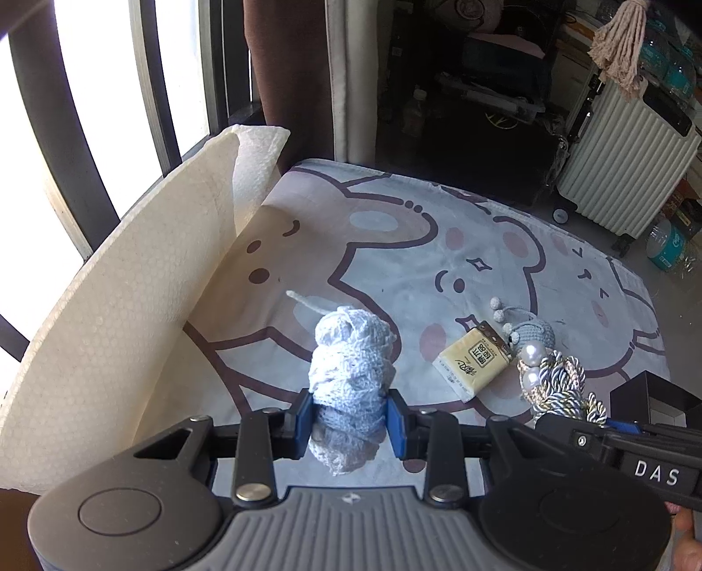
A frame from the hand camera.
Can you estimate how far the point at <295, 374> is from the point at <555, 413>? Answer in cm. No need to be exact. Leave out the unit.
23
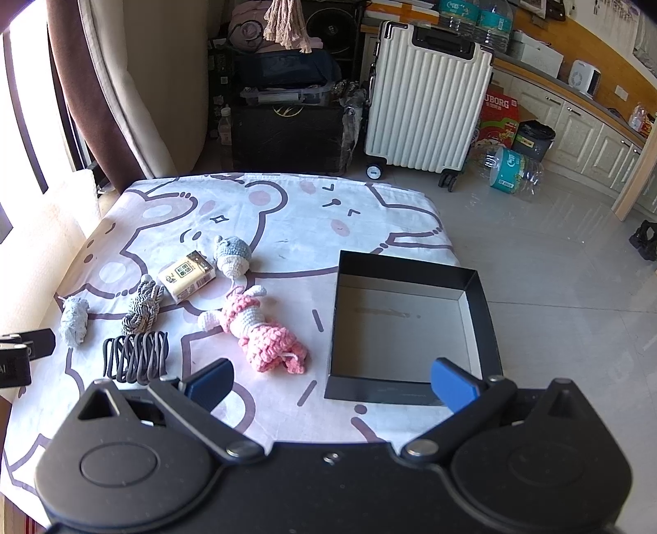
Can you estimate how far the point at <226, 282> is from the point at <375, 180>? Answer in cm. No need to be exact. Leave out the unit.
72
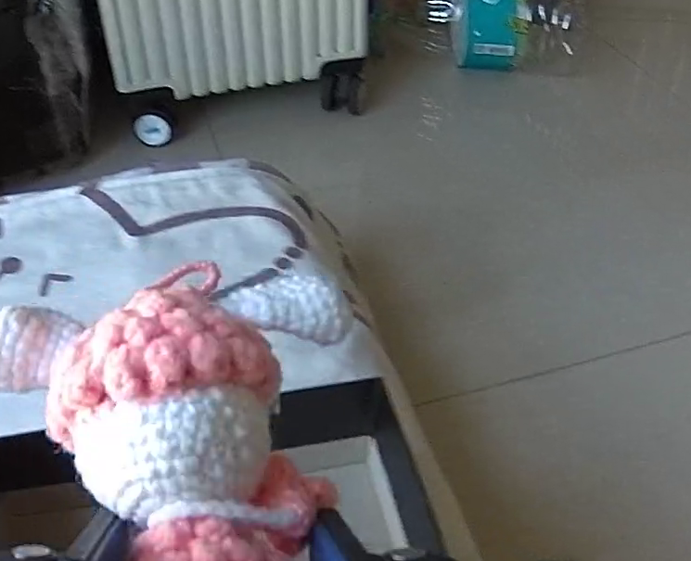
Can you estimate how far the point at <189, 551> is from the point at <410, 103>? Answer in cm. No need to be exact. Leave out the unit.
94
